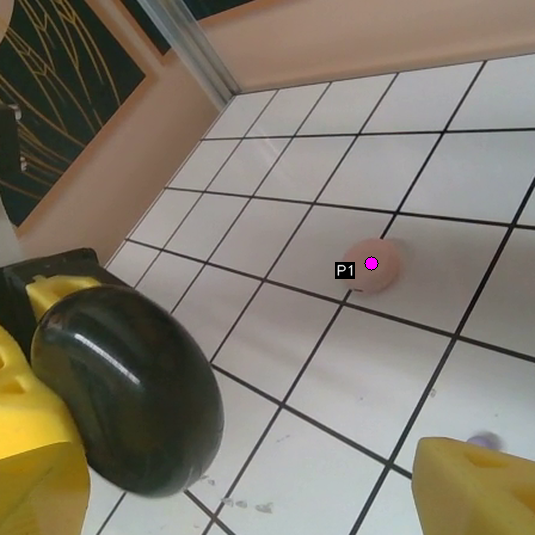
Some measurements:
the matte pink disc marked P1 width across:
2.1 inches
